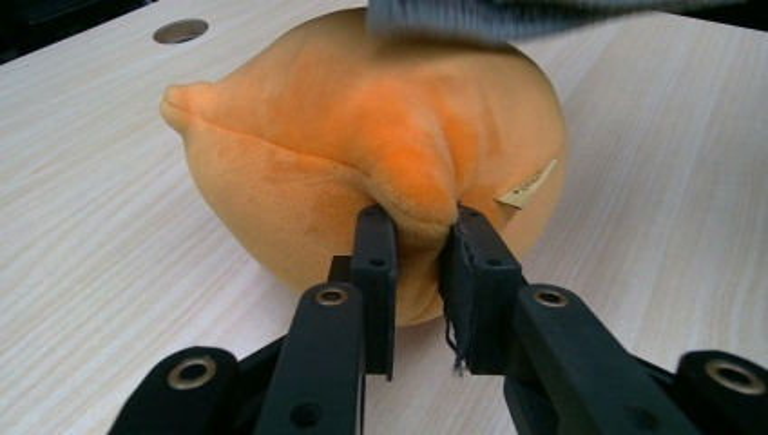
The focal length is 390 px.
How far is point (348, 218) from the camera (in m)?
0.101
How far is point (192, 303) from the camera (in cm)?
17.7
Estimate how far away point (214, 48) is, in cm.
33.4
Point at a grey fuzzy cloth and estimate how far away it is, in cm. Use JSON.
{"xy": [395, 20], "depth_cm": 10.6}
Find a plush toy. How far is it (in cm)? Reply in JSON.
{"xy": [359, 120], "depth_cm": 9.9}
